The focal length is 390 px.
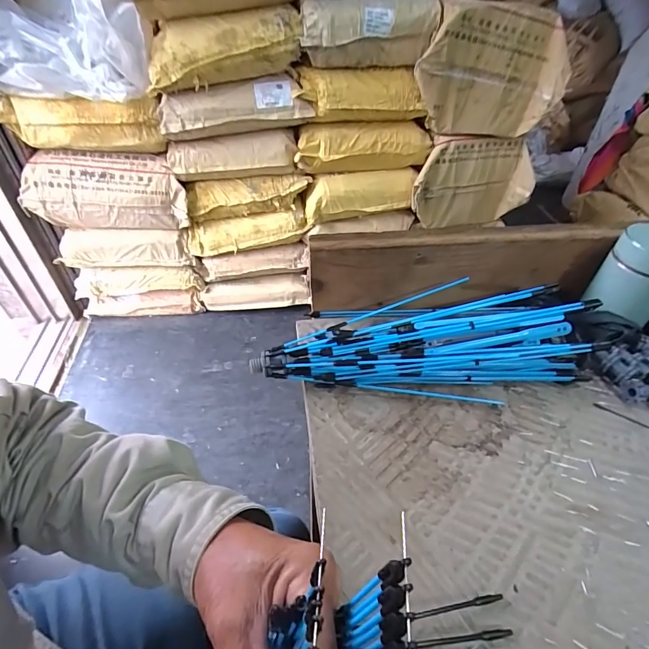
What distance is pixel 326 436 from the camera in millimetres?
340

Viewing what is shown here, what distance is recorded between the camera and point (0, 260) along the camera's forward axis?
1.271m

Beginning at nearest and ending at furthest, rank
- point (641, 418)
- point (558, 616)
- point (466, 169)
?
point (558, 616)
point (641, 418)
point (466, 169)

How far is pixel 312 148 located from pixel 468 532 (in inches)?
45.33

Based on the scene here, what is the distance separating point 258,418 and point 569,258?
0.980 meters

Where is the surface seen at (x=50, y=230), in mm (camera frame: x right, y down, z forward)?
(-861, -294, 1240)

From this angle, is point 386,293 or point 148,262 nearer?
point 386,293

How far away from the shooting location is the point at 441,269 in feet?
1.372

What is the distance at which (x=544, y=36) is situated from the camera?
1081mm

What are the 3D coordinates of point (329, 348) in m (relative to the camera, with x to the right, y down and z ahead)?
(0.005, 0.022, 0.357)

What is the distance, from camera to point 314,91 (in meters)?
1.110

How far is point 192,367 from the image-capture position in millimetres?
1331

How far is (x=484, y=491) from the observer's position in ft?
1.013

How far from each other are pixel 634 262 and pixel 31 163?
1.376m

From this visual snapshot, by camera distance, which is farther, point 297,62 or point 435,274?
point 297,62

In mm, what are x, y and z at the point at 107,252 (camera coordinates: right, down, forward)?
(-715, -237, 1297)

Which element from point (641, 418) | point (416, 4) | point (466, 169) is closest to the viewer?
point (641, 418)

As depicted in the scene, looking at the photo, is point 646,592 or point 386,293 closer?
point 646,592

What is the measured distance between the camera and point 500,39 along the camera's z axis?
1.047 metres

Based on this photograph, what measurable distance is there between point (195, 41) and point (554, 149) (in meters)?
2.235

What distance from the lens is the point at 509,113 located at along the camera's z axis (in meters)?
1.168

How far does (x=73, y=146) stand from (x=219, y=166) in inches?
15.36

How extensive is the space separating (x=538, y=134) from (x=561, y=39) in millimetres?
1479
